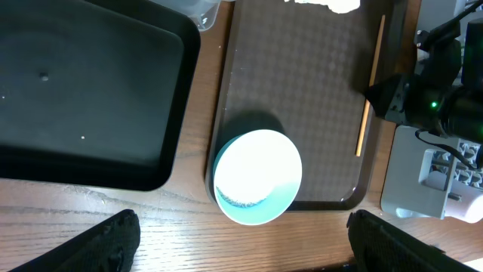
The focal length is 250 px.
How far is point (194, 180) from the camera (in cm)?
31.4
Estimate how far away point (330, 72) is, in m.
0.379
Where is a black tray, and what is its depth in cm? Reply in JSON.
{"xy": [99, 56], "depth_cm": 25.3}
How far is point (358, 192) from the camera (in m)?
0.434
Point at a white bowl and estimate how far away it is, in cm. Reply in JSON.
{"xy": [257, 167], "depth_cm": 33.4}
